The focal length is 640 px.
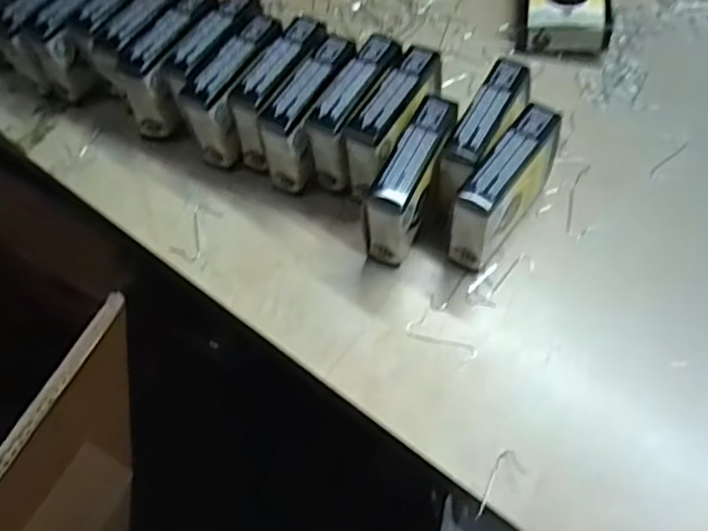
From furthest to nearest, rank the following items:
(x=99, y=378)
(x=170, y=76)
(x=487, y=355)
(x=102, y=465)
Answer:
(x=102, y=465) > (x=99, y=378) > (x=170, y=76) > (x=487, y=355)

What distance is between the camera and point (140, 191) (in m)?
0.377

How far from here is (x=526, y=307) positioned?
33.1 centimetres

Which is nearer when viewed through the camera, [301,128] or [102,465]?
[301,128]

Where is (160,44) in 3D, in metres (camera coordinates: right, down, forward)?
(-0.108, -0.123, 0.359)

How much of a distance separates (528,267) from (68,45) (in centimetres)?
29.5

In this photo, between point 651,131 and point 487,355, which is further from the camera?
point 651,131

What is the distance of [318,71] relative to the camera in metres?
0.344

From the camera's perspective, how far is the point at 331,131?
32.8 cm

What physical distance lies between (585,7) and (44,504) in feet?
1.491

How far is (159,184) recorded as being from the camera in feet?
1.244

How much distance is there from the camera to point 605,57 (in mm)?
412

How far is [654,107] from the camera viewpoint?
391mm

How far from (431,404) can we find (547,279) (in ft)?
0.304

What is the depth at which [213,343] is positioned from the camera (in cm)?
54.8

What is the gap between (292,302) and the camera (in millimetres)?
337

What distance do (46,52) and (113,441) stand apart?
253 millimetres

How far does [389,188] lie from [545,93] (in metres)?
0.159

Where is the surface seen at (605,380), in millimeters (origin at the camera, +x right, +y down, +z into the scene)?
(121, 56, 310)

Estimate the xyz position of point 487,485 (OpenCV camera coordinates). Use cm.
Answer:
(6.0, 9.8, 28.8)

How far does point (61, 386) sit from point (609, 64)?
38.5 centimetres

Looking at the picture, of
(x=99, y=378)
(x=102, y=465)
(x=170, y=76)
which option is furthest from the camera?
(x=102, y=465)
